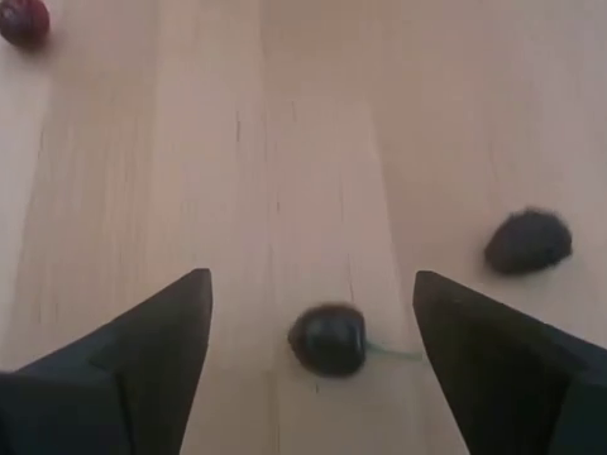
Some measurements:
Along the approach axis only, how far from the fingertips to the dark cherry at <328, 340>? 1.9 cm
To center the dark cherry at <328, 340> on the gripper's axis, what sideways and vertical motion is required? right 0.5 cm, down 2.6 cm
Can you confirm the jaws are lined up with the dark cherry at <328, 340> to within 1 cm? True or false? false
